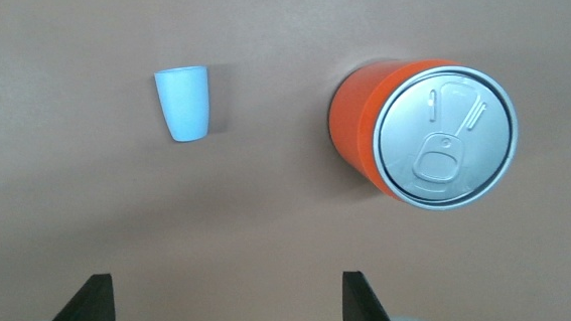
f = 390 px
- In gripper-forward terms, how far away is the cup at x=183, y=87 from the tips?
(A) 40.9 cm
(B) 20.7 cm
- (A)
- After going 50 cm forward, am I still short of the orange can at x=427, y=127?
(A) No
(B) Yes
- (A)
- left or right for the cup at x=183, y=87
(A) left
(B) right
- (A)
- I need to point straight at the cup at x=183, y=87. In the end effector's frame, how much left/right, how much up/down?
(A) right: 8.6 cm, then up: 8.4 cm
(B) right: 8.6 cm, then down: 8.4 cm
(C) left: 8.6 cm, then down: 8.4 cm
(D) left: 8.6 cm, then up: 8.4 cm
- (D)
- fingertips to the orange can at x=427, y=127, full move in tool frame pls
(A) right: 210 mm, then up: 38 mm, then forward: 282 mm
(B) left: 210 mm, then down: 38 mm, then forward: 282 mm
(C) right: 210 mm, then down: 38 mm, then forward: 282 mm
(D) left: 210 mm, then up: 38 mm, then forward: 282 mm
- (A)
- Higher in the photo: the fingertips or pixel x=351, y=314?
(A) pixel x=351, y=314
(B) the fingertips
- (B)
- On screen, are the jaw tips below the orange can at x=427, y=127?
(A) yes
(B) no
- (A)
